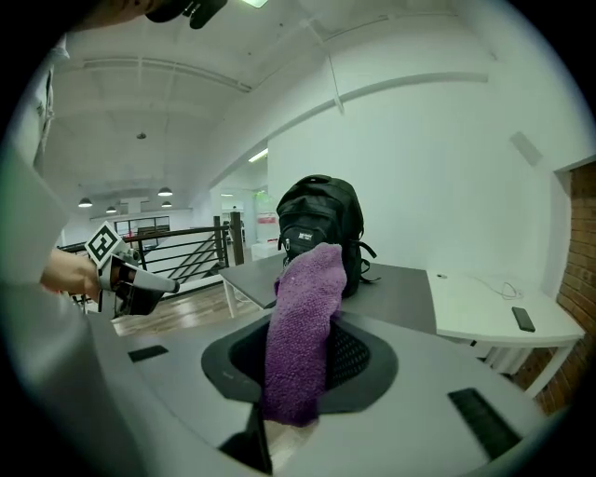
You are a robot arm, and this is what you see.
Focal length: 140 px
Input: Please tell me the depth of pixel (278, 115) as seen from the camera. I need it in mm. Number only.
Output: 1352
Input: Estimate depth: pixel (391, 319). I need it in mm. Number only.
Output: 378
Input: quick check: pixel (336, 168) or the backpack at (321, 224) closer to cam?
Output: backpack at (321, 224)
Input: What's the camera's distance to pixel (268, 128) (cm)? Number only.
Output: 149.2
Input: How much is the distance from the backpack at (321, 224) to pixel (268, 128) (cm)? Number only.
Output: 179.5
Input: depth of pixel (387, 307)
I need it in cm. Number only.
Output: 43.9
